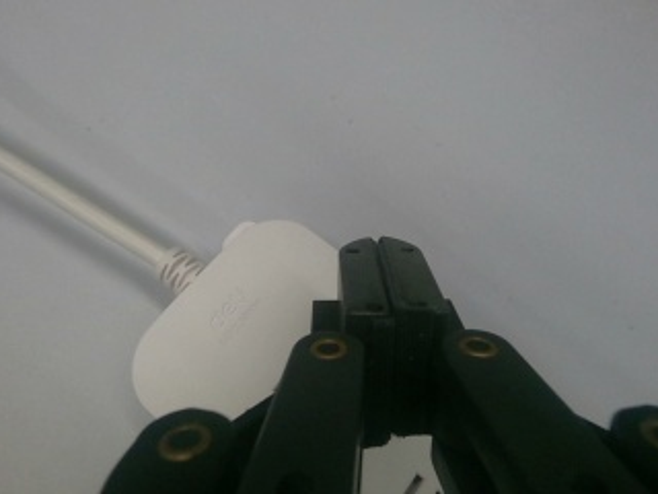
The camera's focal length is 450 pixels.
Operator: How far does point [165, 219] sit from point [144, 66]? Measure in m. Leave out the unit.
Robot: 0.075
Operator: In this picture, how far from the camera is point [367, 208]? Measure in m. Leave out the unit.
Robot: 0.174
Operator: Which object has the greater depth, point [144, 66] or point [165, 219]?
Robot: point [144, 66]
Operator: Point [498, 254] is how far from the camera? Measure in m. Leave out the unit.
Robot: 0.169
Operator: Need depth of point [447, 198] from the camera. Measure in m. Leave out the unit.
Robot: 0.177
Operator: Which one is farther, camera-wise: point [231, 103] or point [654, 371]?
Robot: point [231, 103]
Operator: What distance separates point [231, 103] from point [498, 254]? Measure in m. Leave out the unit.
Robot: 0.124
